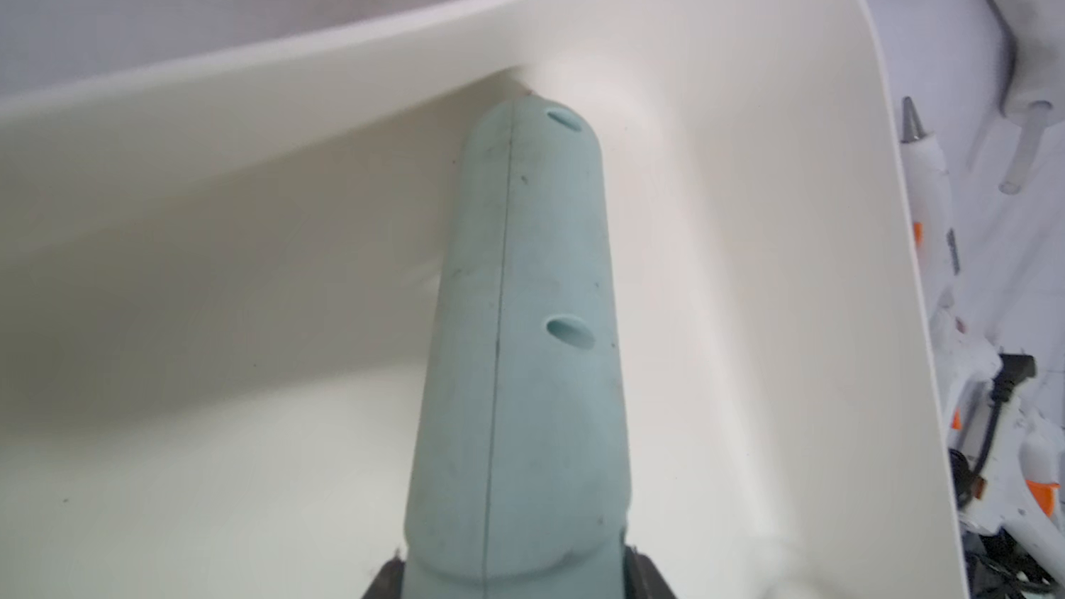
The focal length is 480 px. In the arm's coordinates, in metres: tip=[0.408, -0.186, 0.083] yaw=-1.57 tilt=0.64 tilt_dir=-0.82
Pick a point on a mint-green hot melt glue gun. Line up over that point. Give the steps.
Mint-green hot melt glue gun: at (517, 359)
Spot straight below the gripper: (502, 574)
Error right in the picture: about -0.003 m
Error up in the picture: about 0.042 m
Picture right, in the arm's axes = (cos(yaw), sin(yaw)) = (cos(-1.57), sin(-1.57)) = (0.001, -1.000)
Picture up, in the arm's axes = (-sin(yaw), cos(yaw)) = (1.000, 0.001)
Move = error right * picture right + error up * picture up = -0.003 * (0.001, -1.000) + 0.042 * (1.000, 0.001) = (0.042, 0.003) m
New position = tip + move = (0.408, -0.186) + (0.042, 0.003) = (0.450, -0.183) m
Length of the move = sqrt(0.042^2 + 0.003^2) = 0.042 m
Lined up already (within 0.02 m)? 0.042 >= 0.02, so no
